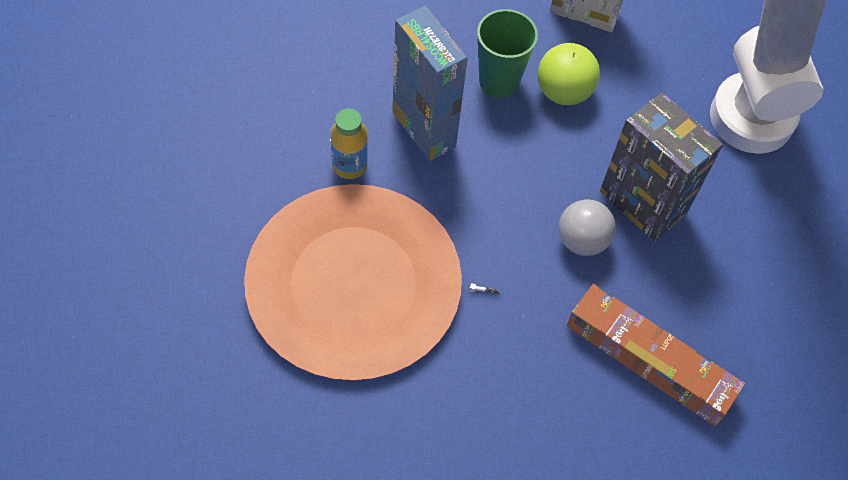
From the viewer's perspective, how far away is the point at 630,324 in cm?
122.4

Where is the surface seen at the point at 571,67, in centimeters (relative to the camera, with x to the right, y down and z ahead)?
(18.3, -21.4, 135.0)

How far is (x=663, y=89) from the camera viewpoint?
1.428m

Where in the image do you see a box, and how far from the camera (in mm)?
[428,82], 1234 mm

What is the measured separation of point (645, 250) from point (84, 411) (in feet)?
2.209

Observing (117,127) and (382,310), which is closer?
(382,310)

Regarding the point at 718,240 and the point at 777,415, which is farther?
the point at 718,240

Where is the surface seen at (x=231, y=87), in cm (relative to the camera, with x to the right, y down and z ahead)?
(-24.7, -19.6, 139.9)

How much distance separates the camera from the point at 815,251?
1.324m

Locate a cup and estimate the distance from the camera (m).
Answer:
(508, 41), 1.391 m

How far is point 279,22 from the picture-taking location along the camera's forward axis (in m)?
1.451

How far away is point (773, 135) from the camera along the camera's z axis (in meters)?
1.359

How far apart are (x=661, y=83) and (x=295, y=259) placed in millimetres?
538

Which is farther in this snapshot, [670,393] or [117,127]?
[117,127]

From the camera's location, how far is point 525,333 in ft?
4.123

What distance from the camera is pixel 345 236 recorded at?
130.1 centimetres

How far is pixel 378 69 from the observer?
1422mm

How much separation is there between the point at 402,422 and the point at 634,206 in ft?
1.253

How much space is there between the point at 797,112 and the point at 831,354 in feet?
0.968
